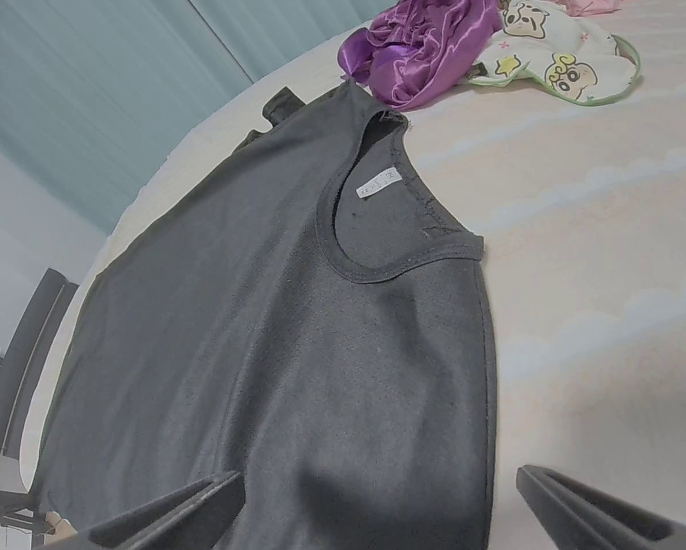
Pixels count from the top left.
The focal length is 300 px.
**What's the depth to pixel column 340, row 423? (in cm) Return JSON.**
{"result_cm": 11.2}

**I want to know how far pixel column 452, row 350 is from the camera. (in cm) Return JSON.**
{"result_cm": 10.8}

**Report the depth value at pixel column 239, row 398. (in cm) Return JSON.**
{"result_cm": 14.4}

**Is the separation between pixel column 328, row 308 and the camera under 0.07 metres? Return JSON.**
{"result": false}

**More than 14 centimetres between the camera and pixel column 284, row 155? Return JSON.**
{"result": true}

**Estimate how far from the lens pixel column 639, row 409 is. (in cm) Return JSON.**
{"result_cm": 6.3}

